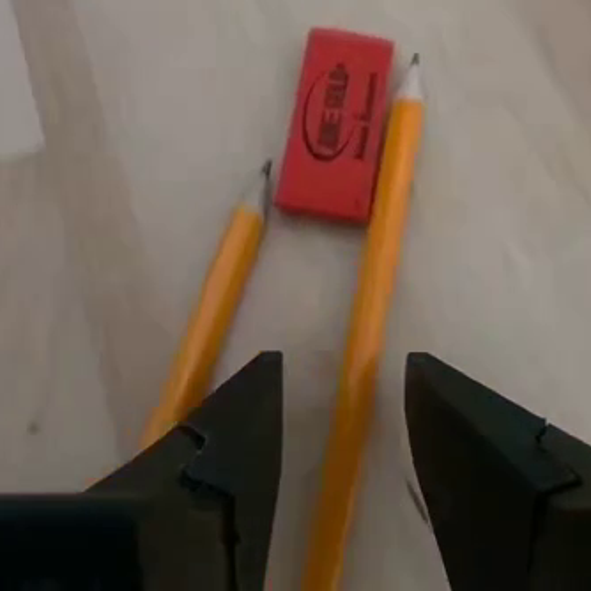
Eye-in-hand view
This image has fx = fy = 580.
Prompt: How far is the small red eraser in front of your fingers, counting only the direction they point? Round it. Spell it out.
Response: two centimetres

Prompt: Tell me the horizontal and vertical moves to align the end effector with the small red eraser. Round it. Spell it out.
Response: left zero centimetres; up four centimetres

Prompt: What's the straight-line gap from fingertip to the orange pencil at pixel (404, 122)? Round it. Spell it out.
Response: five centimetres

